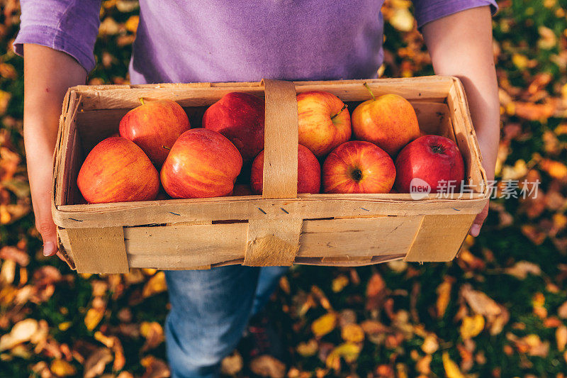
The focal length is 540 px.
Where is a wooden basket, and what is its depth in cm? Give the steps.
Pixel: (279, 201)
Edge pixels: (56, 193), (485, 183)
Size in the image = √((485 − 56)² + (193 − 183)²) = 429 px
True size ≈ 40.0 cm
Depth = focal length × true size ÷ size in the image = 540 × 40.0 ÷ 429 = 50.3 cm
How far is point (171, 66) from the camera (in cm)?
58.0
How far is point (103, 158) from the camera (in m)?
0.484
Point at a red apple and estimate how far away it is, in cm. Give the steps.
Pixel: (118, 173)
Edge pixels: (79, 171), (158, 175)
Size in the image = √((158 − 79)² + (175 − 171)²) = 79 px
True size ≈ 7.2 cm
Depth = focal length × true size ÷ size in the image = 540 × 7.2 ÷ 79 = 49.2 cm
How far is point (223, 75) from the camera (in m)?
0.561
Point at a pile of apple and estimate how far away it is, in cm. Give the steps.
Pixel: (244, 144)
Edge pixels: (86, 158), (454, 144)
Size in the image = √((454 − 86)² + (158 − 144)²) = 368 px
True size ≈ 36.0 cm
Depth = focal length × true size ÷ size in the image = 540 × 36.0 ÷ 368 = 52.8 cm
